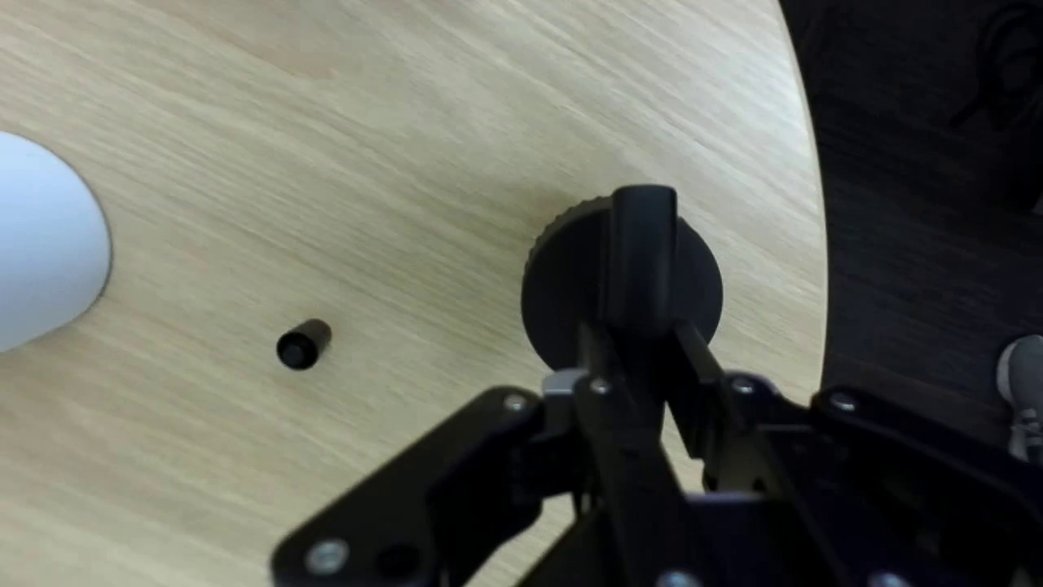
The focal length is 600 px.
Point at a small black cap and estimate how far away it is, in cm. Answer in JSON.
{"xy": [302, 343], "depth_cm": 25.3}
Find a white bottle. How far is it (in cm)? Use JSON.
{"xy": [55, 245], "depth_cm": 23.3}
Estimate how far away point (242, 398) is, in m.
0.287
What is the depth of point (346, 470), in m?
0.299
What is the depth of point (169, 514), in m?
0.306
